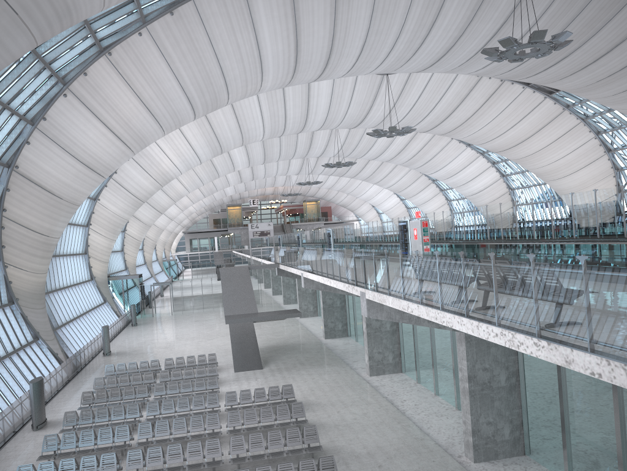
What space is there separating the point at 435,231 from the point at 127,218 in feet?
104

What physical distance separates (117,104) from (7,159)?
18.0 ft

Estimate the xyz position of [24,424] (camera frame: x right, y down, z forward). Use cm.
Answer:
(-1128, 736, 2121)

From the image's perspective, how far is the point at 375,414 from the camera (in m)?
19.3

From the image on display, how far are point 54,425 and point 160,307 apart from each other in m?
39.1

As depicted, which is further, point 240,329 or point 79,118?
point 240,329

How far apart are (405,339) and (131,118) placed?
681 inches

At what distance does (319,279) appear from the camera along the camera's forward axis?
2060 centimetres

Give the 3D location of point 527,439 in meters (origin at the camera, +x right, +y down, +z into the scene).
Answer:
(5.99, 5.70, 15.19)

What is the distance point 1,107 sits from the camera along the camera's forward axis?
68.2ft

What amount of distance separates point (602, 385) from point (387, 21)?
2223cm

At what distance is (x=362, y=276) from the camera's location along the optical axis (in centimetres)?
1466

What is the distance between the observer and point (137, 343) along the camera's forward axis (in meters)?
37.4

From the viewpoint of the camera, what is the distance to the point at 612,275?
546 cm

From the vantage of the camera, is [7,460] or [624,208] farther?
[7,460]

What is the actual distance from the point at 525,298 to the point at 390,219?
2423cm

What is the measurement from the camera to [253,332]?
31.0 metres

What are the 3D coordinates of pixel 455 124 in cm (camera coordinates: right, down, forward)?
(1362, -1057, 5193)

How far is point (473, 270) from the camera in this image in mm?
8387

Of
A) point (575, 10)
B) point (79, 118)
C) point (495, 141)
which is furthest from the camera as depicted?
point (495, 141)

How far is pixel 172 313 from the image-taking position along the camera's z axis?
51.8 metres

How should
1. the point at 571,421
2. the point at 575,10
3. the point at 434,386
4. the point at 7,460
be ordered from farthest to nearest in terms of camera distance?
the point at 575,10, the point at 434,386, the point at 7,460, the point at 571,421

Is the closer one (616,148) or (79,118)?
(79,118)
